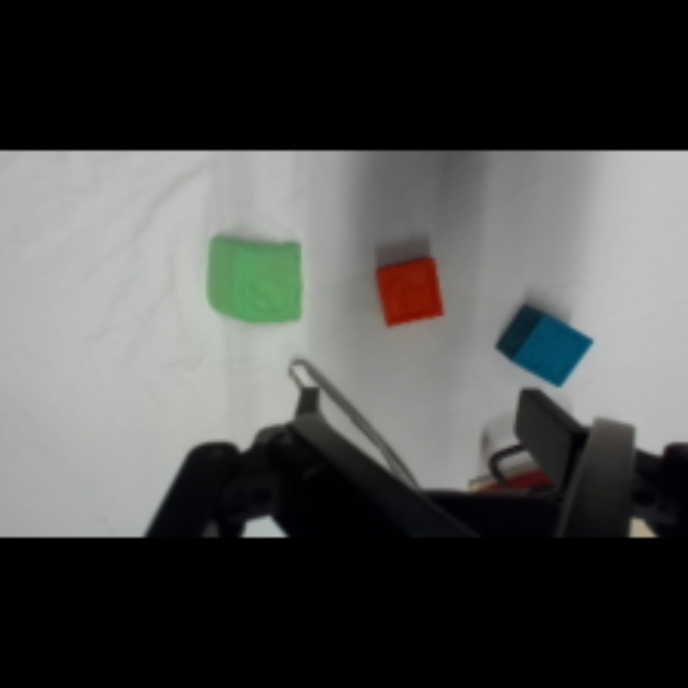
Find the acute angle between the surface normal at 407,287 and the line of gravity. 1 deg
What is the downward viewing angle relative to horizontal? 76 deg
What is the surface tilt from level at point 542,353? 1 deg
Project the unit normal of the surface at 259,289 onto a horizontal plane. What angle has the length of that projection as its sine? 37 deg
